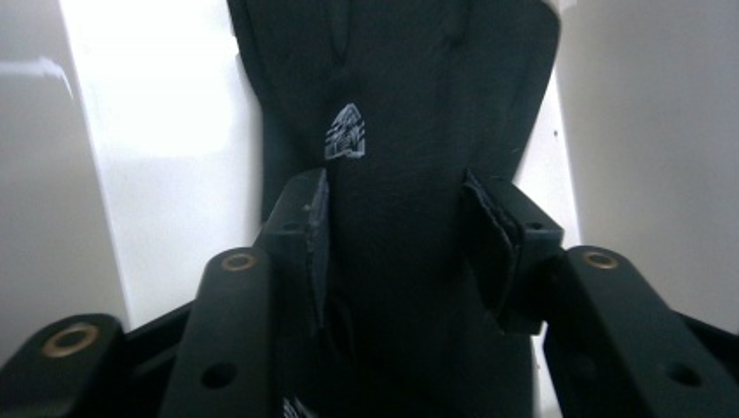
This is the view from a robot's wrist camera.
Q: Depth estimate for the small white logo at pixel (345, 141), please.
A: About 11.2 cm.
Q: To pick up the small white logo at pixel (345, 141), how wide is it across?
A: Approximately 1.2 cm.
